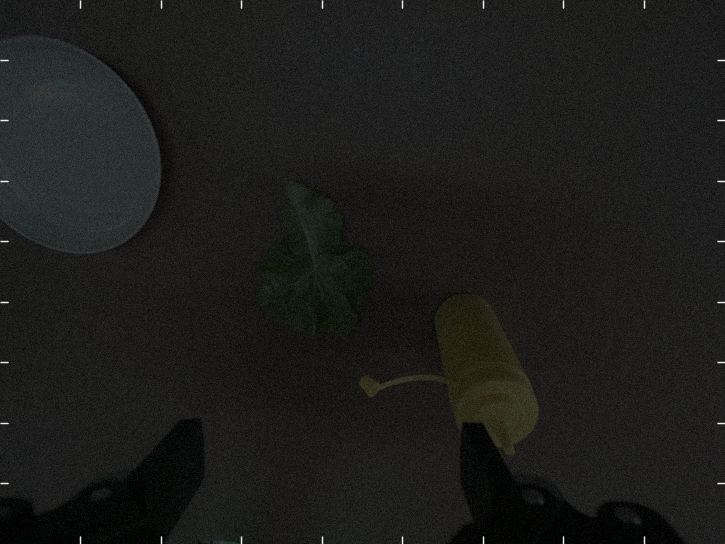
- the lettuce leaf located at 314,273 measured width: 0.113 m
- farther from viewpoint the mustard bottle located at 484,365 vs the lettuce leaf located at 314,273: the lettuce leaf
